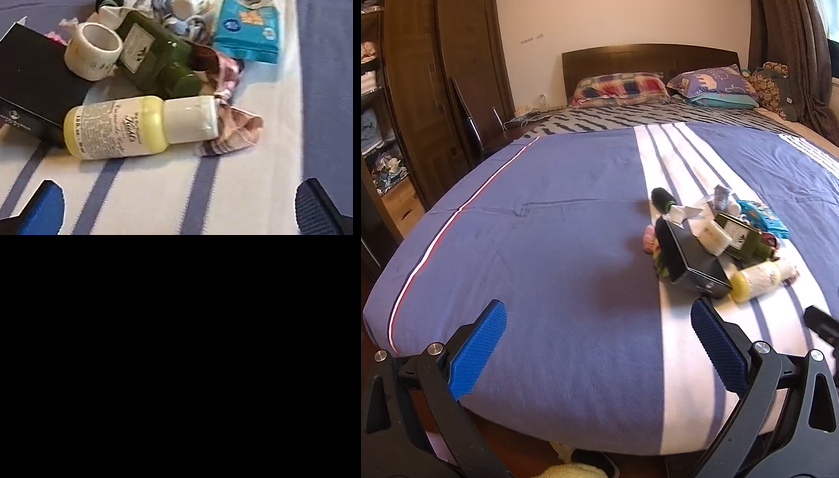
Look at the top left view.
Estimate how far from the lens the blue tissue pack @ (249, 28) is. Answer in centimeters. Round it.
22 centimeters from the camera.
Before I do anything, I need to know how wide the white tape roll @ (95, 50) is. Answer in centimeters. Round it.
Approximately 3 centimeters.
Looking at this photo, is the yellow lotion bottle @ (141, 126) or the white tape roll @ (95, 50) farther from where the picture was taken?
The more distant is the white tape roll.
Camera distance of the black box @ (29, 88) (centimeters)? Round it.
20 centimeters or so.
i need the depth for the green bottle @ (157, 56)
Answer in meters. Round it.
It's roughly 0.21 meters from the lens.
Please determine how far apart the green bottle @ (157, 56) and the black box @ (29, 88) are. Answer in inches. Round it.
I get 3 inches.
